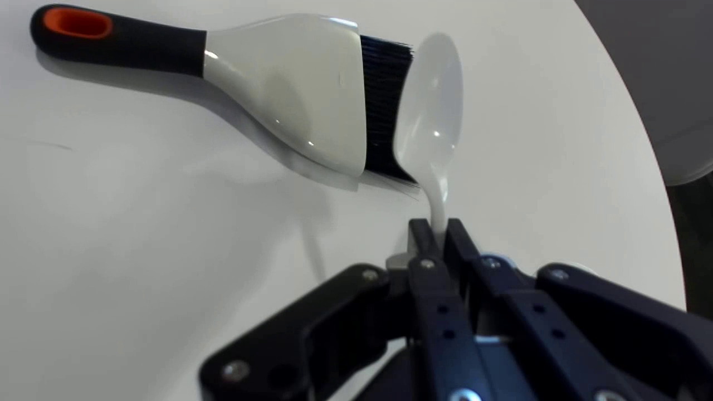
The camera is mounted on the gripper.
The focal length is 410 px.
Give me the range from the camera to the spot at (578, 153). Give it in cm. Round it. ~49 cm
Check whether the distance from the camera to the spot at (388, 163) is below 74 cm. Yes
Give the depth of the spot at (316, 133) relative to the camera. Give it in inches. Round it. ~12 in
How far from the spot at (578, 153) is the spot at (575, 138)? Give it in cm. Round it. ~2 cm
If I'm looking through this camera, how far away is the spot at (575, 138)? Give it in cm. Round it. ~50 cm
